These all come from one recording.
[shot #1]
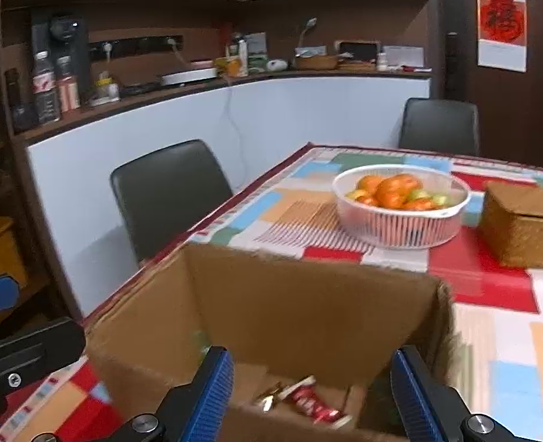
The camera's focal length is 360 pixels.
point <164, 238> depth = 37 in
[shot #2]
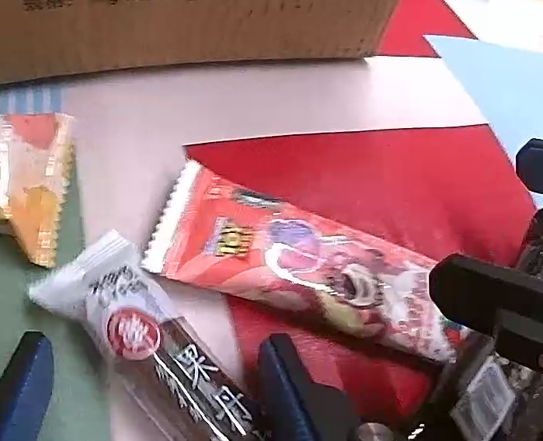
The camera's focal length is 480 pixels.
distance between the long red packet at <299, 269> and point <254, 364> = 1 in
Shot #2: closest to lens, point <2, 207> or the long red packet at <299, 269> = Point <2, 207>
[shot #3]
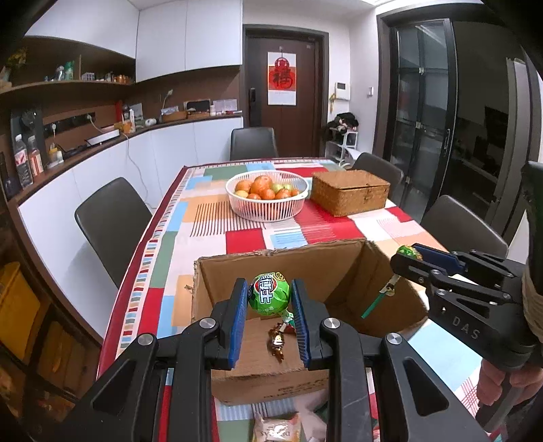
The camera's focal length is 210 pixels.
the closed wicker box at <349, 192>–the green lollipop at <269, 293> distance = 21 in
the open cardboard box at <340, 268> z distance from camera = 11 in
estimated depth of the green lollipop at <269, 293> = 4 in
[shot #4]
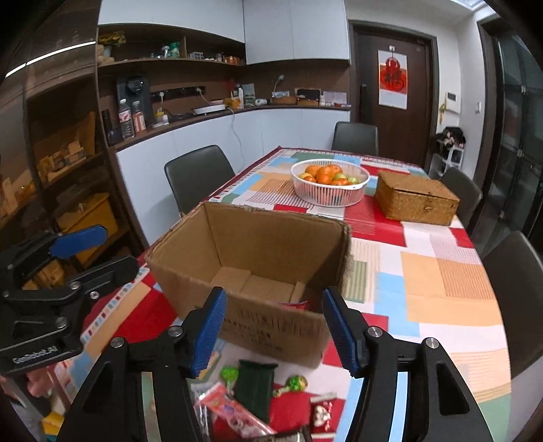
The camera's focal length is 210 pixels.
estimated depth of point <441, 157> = 59 in
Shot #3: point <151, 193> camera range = 65 in
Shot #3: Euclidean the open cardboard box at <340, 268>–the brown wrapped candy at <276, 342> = 6 in
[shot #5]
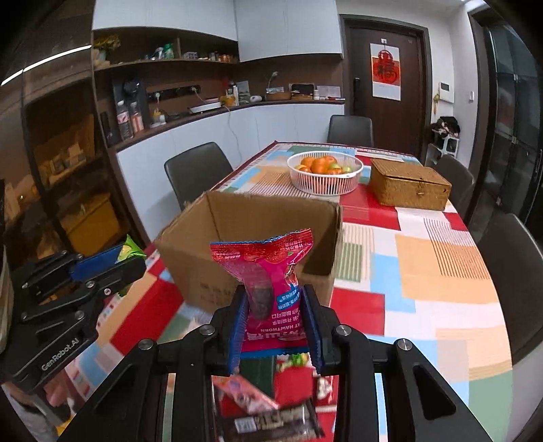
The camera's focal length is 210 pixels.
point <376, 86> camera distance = 66 in
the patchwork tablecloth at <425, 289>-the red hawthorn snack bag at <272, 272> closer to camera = The red hawthorn snack bag
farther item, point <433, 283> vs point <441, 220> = Point <441, 220>
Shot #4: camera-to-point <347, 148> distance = 60 in
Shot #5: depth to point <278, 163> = 35 in
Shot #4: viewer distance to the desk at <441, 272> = 14 in
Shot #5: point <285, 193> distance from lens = 26 in
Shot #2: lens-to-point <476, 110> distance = 9 in
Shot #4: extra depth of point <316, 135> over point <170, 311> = 60 in
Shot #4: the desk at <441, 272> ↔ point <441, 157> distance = 77 in
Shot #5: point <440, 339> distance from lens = 9 in
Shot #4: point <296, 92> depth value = 73 in
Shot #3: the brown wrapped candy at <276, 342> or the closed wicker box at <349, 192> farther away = The closed wicker box
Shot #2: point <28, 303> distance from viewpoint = 5 in
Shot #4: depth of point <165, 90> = 47 in
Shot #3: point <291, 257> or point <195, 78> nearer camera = Point <291, 257>
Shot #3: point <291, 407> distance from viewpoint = 8 in
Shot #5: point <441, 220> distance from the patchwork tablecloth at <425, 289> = 12 in
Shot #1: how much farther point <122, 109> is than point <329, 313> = 32 in
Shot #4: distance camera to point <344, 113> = 64 in
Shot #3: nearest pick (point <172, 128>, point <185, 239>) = Point <185, 239>
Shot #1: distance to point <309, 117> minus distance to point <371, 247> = 60 in
